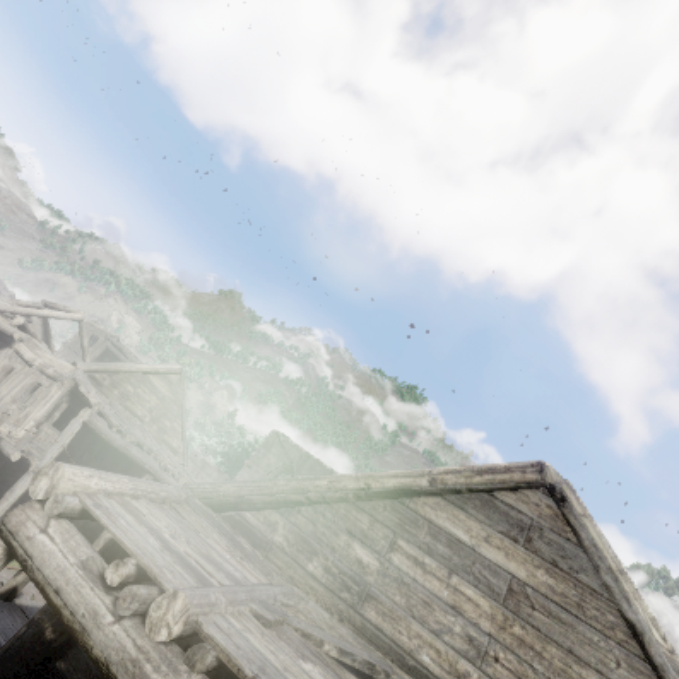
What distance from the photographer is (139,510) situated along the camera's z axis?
688 cm

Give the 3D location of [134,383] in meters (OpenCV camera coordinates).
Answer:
(-8.97, 1.89, 23.85)

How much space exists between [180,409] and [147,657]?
2223 cm

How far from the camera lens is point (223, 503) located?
826 cm

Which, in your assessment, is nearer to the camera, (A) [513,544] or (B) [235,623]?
(B) [235,623]

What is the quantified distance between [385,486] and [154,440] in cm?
1859

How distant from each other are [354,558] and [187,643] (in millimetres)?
2296

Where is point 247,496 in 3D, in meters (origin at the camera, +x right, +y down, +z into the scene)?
(-1.36, 2.27, 8.15)

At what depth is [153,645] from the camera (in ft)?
16.5

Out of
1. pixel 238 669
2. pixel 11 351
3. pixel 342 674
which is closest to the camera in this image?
pixel 238 669

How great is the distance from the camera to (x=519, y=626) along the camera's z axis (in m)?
6.54

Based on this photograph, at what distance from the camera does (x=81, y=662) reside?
705 cm

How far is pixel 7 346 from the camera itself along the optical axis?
23699 mm

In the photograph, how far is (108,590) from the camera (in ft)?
18.2

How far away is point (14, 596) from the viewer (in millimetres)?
9598

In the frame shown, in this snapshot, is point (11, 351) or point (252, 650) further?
point (11, 351)

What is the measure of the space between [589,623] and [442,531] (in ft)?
6.02

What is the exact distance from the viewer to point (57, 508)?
19.6 ft

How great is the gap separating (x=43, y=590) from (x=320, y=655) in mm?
2880

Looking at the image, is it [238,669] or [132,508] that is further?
[132,508]

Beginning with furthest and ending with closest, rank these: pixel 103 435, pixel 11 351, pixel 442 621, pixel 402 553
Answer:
pixel 11 351
pixel 103 435
pixel 402 553
pixel 442 621

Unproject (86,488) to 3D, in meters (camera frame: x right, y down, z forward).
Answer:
(-2.94, 1.71, 6.42)

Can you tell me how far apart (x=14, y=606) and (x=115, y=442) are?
11.7 m
